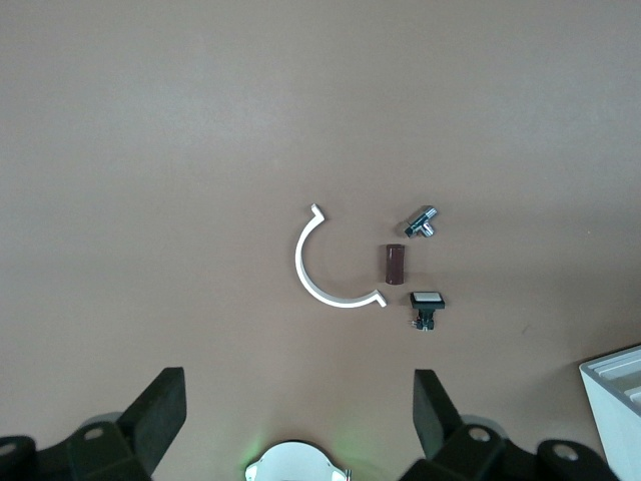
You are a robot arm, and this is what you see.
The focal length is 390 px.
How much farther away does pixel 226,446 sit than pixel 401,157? approx. 13.6 centimetres
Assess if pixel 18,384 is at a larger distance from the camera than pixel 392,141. yes
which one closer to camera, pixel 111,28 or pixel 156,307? pixel 111,28
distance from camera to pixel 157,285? approx. 66.6 centimetres
